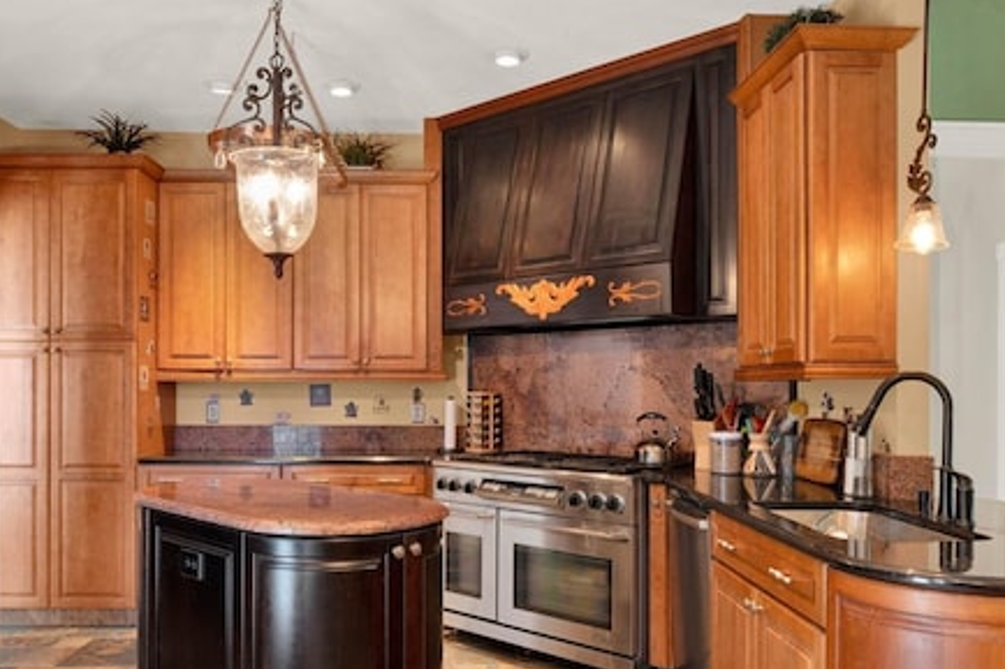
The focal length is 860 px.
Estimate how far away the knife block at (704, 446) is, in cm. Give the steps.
Opposite edges: (703, 419), (698, 473)
Physical size ≈ 25.2 cm
Size in the image = √((703 − 698)² + (473 − 419)²) = 54 px
Depth = focal length × physical size ÷ size in the image = 860 × 25.2 ÷ 54 = 401.3 cm
